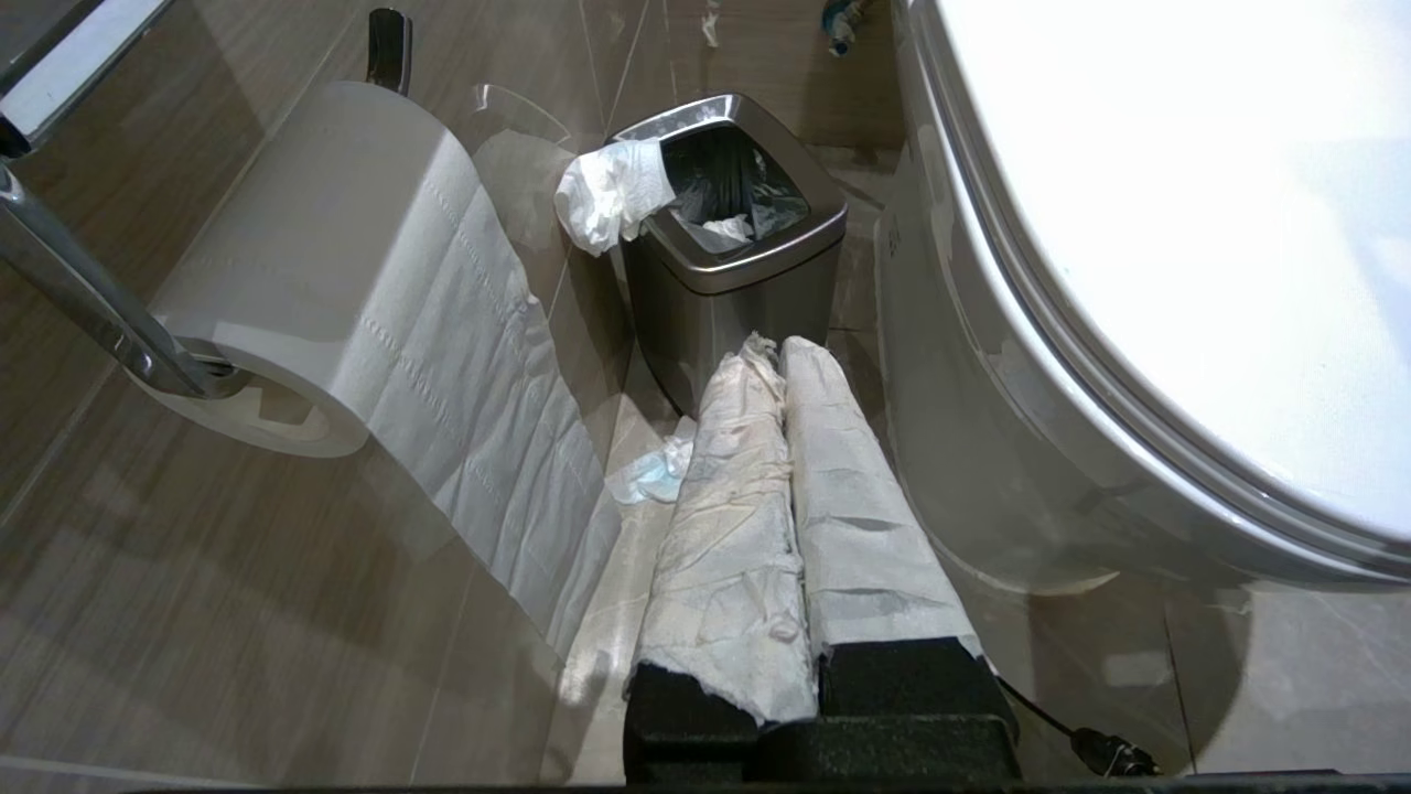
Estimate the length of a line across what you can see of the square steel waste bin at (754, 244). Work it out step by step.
Actual size ≈ 22.0 cm
Endpoints: (625, 272), (844, 226)
Apparent size = √((844 - 625)² + (272 - 226)²) = 224 px
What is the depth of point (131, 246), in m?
0.211
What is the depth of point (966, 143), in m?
0.474
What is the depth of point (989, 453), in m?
0.580
